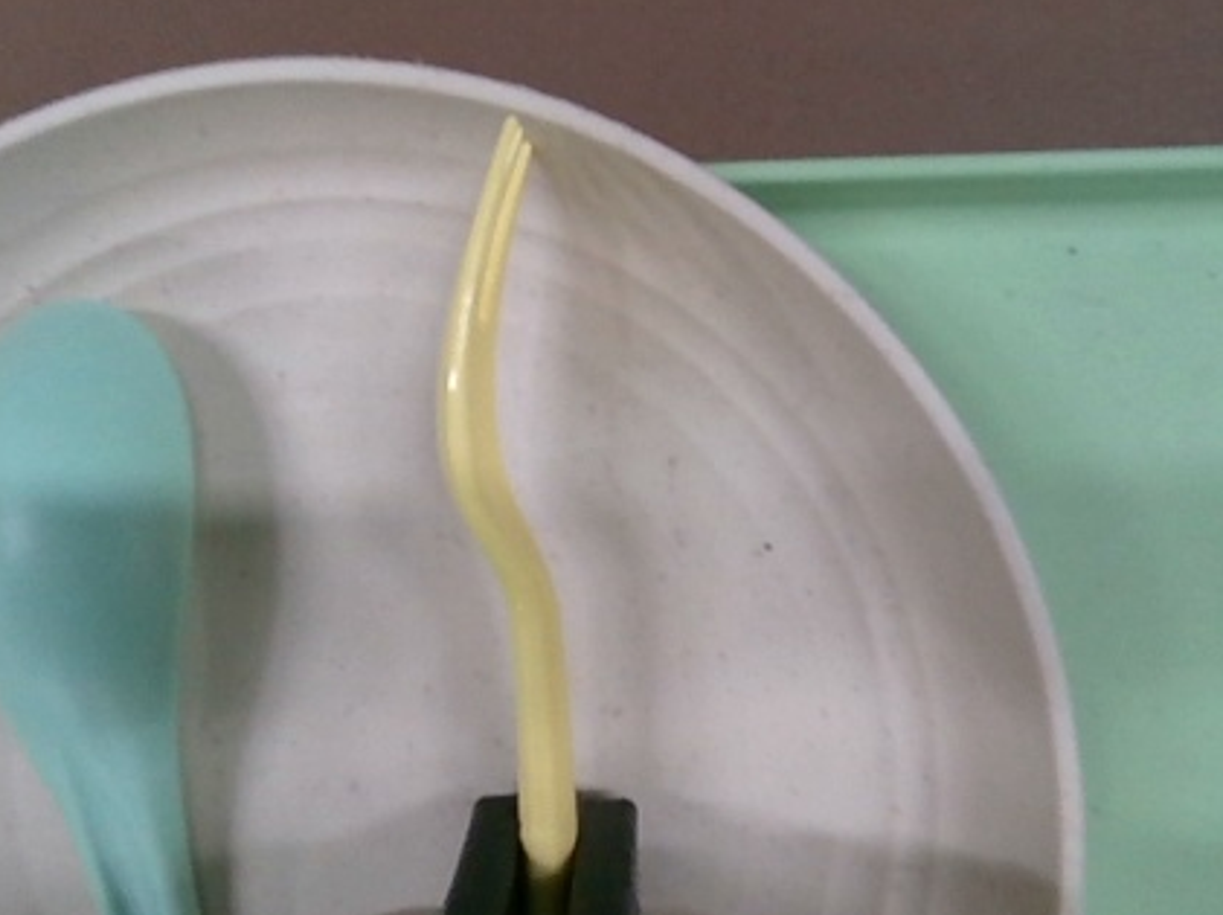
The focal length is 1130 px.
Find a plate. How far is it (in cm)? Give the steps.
Pixel: (817, 672)
Opposite edges: (317, 62), (382, 911)
Size in pixels = √((382 − 317)² + (911 − 62)²) = 851 px
True size ≈ 11.7 cm
Depth = focal length × true size ÷ size in pixels = 1130 × 11.7 ÷ 851 = 15.5 cm
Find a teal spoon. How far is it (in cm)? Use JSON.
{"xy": [71, 469], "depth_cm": 14.5}
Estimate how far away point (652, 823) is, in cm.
16.1
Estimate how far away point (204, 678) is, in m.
0.16
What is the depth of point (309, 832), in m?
0.16
